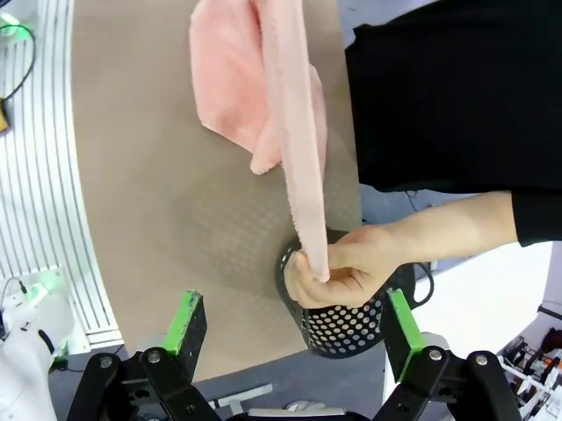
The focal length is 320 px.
the surface at 112,238 vs the surface at 285,324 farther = the surface at 285,324
camera depth of the surface at 533,353 = 265 centimetres
the surface at 458,118 / the surface at 533,353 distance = 387 centimetres
3D distance between the surface at 112,238 and the surface at 531,74 = 78 centimetres
